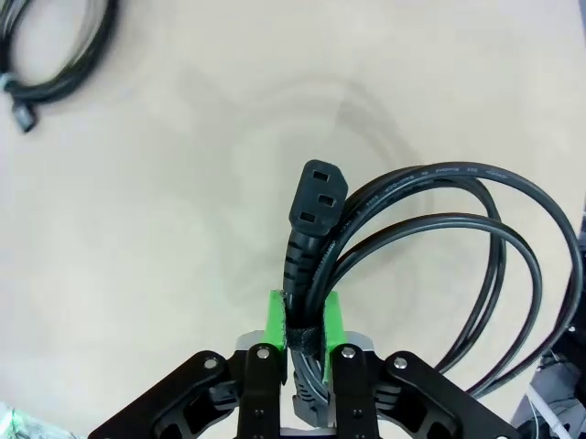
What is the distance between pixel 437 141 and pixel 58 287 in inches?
13.84

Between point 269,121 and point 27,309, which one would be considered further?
point 27,309

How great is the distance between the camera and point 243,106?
0.216 metres

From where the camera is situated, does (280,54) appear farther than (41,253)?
No

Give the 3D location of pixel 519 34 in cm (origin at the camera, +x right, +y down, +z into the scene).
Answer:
(18.8, -16.0, 19.6)

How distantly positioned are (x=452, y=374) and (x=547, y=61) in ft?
1.004

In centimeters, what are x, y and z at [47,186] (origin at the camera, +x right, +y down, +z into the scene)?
(-21.4, -3.4, 22.9)

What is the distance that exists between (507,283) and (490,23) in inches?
8.86

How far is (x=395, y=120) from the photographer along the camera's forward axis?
21.9 centimetres

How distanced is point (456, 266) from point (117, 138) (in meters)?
0.286

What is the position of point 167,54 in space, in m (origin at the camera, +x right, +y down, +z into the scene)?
(-0.092, -0.124, 0.205)

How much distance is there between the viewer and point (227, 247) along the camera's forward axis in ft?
0.798

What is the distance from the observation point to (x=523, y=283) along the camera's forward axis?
0.254 metres

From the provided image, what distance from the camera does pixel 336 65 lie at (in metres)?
0.209

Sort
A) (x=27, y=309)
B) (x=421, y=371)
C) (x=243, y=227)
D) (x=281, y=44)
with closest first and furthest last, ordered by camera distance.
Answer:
(x=421, y=371), (x=281, y=44), (x=243, y=227), (x=27, y=309)

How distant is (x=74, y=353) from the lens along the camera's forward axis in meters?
0.275

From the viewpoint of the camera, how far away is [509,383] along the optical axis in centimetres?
28.6

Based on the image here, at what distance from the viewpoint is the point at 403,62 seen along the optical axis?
8.16 inches

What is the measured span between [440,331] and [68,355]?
0.374 meters

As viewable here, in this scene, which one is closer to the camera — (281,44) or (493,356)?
(281,44)

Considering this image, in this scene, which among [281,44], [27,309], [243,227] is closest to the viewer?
[281,44]

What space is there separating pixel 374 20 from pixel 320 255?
178mm

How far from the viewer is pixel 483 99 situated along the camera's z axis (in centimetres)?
21.3
